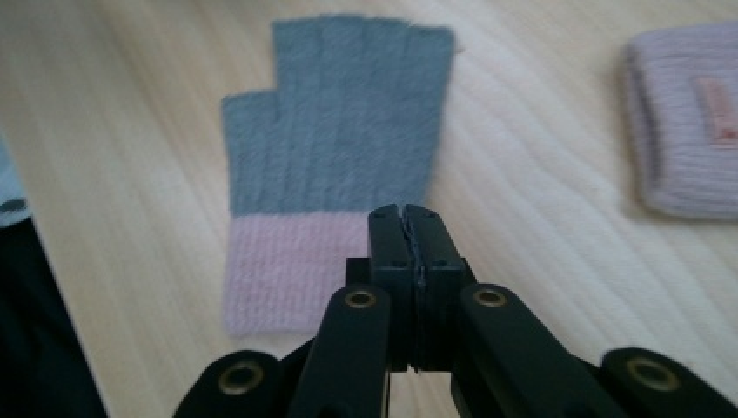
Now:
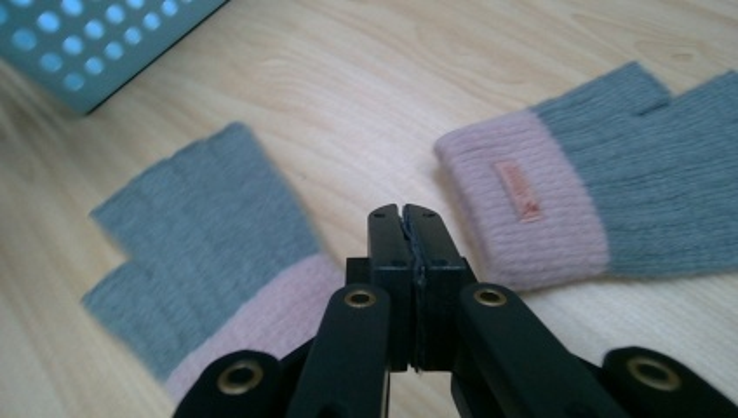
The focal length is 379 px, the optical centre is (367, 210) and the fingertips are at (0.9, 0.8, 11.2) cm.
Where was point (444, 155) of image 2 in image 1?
[639, 56]
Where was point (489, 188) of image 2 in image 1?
[685, 103]
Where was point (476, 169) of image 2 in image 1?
[673, 79]
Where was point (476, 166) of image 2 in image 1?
[674, 75]
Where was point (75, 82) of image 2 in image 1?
out of view
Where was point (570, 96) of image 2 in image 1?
out of view
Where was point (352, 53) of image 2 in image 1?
out of view
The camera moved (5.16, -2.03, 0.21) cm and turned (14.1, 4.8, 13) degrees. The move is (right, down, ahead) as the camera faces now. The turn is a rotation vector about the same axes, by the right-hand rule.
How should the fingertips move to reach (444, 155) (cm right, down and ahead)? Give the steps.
In image 1: (639, 56)
Lens distortion: small
Without the rotation = (639, 56) rotated by (-14.1, -4.8, -13) degrees = (549, 115)
Parallax in x = 549 - 444 = 105 px
Pixels from centre = 549 - 367 = 182 px
Depth = (focal length * move right - pixels from centre * move ahead) / parallax = (379 * 5.16 - 182 * 0.21) / 105 = (1955.64 - 38.22) / 105 = 1917.42 / 105 = 18.3 cm
Right of the camera = (x - centre x) * depth / focal length = (444 - 367) * 18.3 / 379 = 3.7 cm
Down from the camera = (y - centre y) * depth / focal length = (155 - 210) * 18.3 / 379 = -2.7 cm
From the fingertips = (right, down, depth) - fingertips = (3.7, -2.7, 18.3) - (0.9, 0.8, 11.2) = (2.8, -3.5, 7.1) cm
Between the fingers? no
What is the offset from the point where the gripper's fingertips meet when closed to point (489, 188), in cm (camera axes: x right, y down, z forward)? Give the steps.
In image 1: (685, 103)
Lens distortion: small
Without the rotation = (685, 103) rotated by (-14.1, -4.8, -13) degrees = (601, 145)
Parallax in x = 601 - 489 = 112 px
Pixels from centre = 601 - 367 = 234 px
Depth = (focal length * move right - pixels from centre * move ahead) / parallax = (379 * 5.16 - 234 * 0.21) / 112 = (1955.64 - 49.14) / 112 = 1906.5 / 112 = 17.0 cm
Right of the camera = (x - centre x) * depth / focal length = (489 - 367) * 17.0 / 379 = 5.5 cm
Down from the camera = (y - centre y) * depth / focal length = (188 - 210) * 17.0 / 379 = -1.0 cm
From the fingertips = (right, down, depth) - fingertips = (5.5, -1.0, 17.0) - (0.9, 0.8, 11.2) = (4.6, -1.8, 5.8) cm
Between the fingers? no
